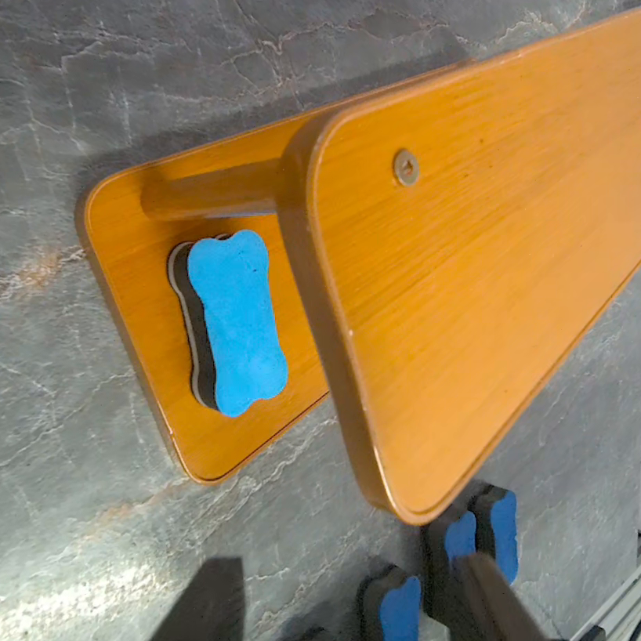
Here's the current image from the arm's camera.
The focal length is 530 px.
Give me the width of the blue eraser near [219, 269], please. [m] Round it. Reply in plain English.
For the blue eraser near [219, 269], the width is 0.04 metres.
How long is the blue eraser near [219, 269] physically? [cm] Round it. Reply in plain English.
The estimate for the length of the blue eraser near [219, 269] is 7 centimetres.
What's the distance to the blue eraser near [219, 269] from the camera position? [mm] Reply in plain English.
The camera is separated from the blue eraser near [219, 269] by 216 millimetres.
